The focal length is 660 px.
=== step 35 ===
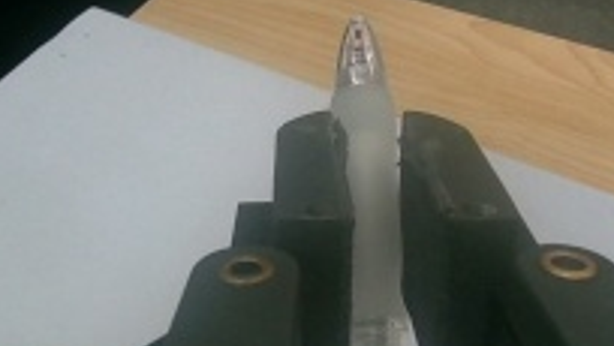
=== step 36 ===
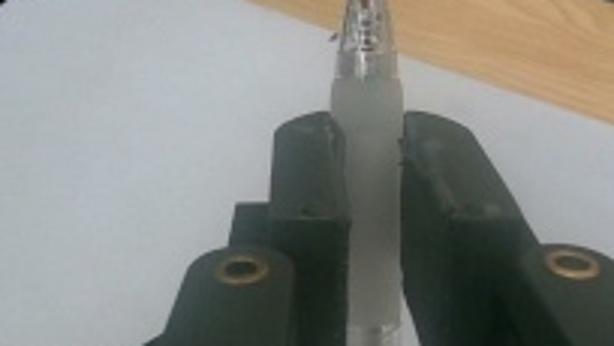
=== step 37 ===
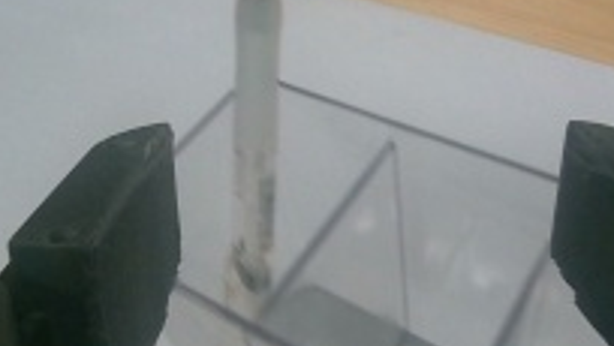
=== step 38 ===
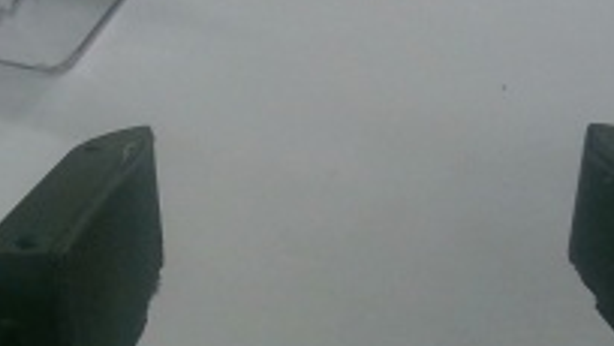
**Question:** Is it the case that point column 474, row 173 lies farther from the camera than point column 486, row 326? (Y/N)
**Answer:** Y

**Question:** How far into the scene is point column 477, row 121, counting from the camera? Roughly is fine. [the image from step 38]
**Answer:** It's 20 centimetres away.

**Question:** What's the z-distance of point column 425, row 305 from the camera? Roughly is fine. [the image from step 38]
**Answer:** Depth: 17 centimetres.

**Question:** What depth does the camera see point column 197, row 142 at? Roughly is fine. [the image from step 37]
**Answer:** Maybe 18 centimetres.

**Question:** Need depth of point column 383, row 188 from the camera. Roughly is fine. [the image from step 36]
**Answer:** Estimated at 10 centimetres.

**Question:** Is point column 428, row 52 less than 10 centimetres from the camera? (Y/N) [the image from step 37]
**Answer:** N

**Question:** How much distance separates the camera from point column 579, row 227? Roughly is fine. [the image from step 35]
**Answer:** 25 centimetres or so.

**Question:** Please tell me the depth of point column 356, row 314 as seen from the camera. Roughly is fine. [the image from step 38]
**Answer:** 17 centimetres, roughly.

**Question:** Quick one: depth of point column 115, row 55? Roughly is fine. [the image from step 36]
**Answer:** Close to 35 centimetres.

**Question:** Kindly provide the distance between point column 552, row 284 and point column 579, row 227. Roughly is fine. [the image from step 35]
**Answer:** I get 20 centimetres.

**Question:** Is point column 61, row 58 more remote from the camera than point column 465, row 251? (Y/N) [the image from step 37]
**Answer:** Y

